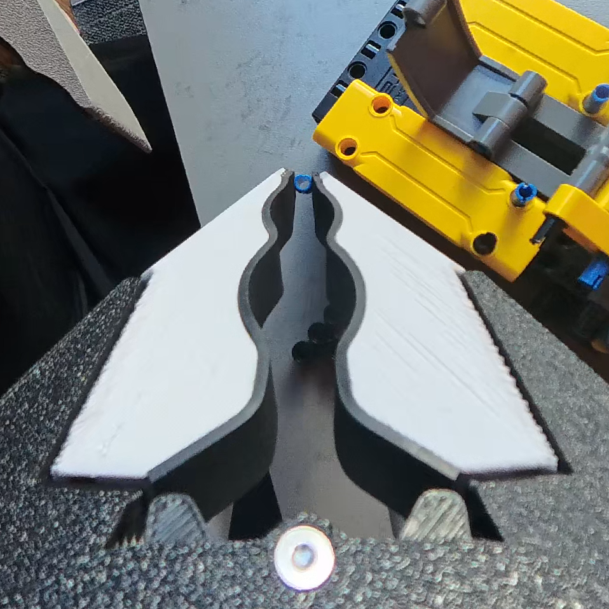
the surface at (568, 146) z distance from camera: 13.7cm
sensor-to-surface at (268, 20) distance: 19.1cm
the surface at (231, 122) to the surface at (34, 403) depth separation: 11.5cm
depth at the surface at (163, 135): 29.8cm
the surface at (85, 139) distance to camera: 29.7cm
